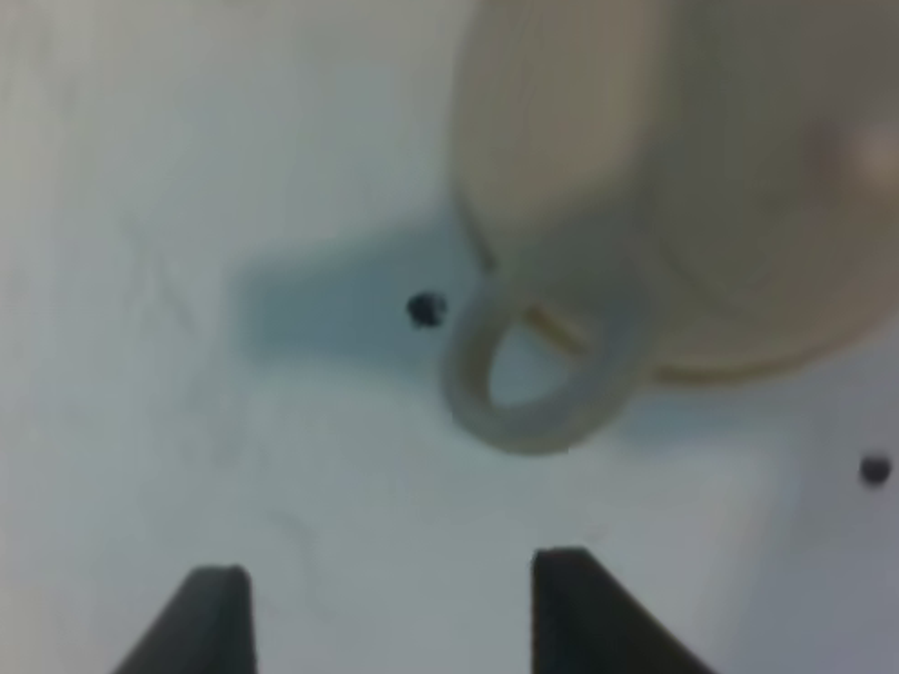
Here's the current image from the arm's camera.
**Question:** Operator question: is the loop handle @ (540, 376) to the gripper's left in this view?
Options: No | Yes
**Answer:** No

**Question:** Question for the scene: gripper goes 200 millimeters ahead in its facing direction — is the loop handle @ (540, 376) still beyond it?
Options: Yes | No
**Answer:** No

